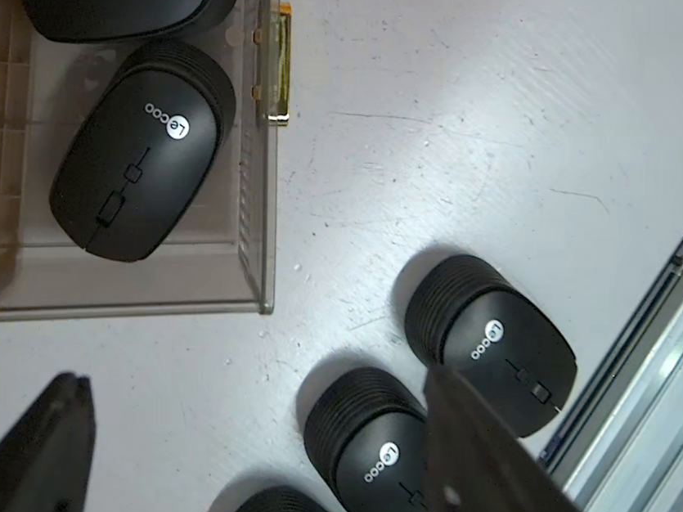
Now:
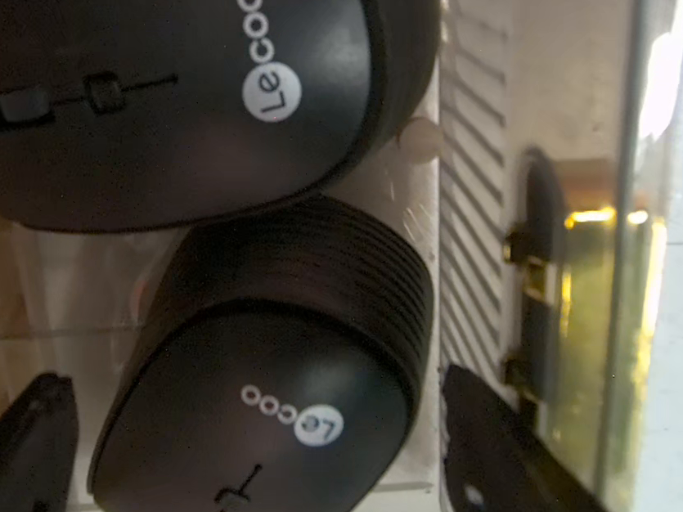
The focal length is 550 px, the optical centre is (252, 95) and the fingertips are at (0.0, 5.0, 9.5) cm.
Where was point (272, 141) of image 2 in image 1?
out of view
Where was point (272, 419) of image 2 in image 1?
[157, 120]
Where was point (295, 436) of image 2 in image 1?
[166, 131]
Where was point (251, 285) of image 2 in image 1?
[154, 63]
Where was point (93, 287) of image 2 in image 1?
[64, 101]
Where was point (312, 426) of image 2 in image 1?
[174, 126]
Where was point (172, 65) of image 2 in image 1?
out of view
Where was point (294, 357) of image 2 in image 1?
[170, 93]
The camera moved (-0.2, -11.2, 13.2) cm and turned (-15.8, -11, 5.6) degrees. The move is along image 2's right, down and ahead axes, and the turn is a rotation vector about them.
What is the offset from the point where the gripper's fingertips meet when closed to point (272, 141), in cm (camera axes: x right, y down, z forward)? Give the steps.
Match in image 1: out of view, so can't triangulate
Depth ≈ 9.2 cm
Right of the camera = (x - centre x) * depth / focal length = (272 - 252) * 9.2 / 550 = 0.3 cm
Down from the camera = (y - centre y) * depth / focal length = (141 - 95) * 9.2 / 550 = 0.8 cm
From the fingertips = (right, down, depth) - fingertips = (0.3, 0.8, 9.2) - (0.0, 5.0, 9.5) = (0.3, -4.2, -0.3) cm
Would the fingertips close on that exact spot? no
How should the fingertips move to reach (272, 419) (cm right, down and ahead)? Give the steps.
Match in image 1: (157, 120)
Lens distortion: small
Corrected for the turn = (157, 120) rotated by (15.8, 11, -5.6) degrees = (258, -29)
Parallax in y = -29 - 419 = -448 px
Pixels from centre = -29 - 95 = -124 px
Depth = (focal length * move down - pixels from centre * move ahead) / parallax = (550 * (-11.2) - (-124) * 13.2) / (-448) = (-6160 - (-1636.8)) / (-448) = -4523.2 / (-448) = 10.1 cm
Right of the camera ≈ 0.4 cm
Down from the camera ≈ 5.6 cm
From the fingertips = (right, down, depth) - fingertips = (0.4, 5.6, 10.1) - (0.0, 5.0, 9.5) = (0.4, 0.6, 0.6) cm
Would the fingertips close on that exact spot? yes
